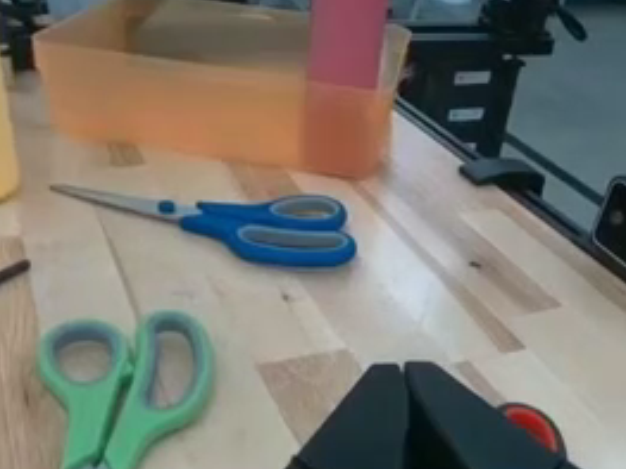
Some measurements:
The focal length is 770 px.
The camera sees pixel [558, 439] at a depth of 12.4 inches.
The distance between the lens and pixel [282, 55] is 27.5 inches.
Of pixel [234, 353] and pixel [17, 422], the camera is farther from pixel [234, 353].
In this image, the depth of pixel [108, 151] is roughly 21.6 inches.
Pixel [17, 420] sits 12.3 inches from the camera.
The actual distance between pixel [327, 186] and pixel [108, 151] is close to 6.2 inches.
The photo places pixel [327, 186] at a depth of 20.8 inches.
